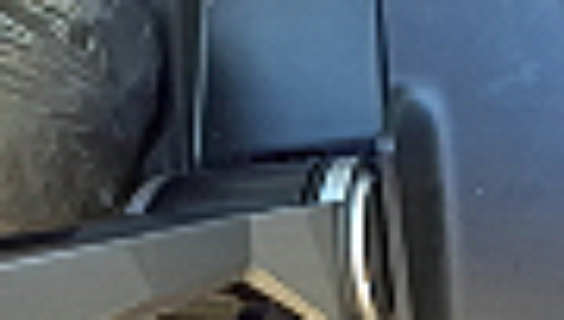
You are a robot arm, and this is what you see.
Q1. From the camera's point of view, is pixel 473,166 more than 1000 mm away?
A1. No

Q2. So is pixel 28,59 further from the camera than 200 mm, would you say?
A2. Yes

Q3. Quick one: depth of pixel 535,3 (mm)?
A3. 383 mm

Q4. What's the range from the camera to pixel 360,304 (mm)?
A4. 341 mm

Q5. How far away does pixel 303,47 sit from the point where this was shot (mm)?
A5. 500 mm

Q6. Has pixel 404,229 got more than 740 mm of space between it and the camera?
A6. No

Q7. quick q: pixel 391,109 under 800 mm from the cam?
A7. Yes

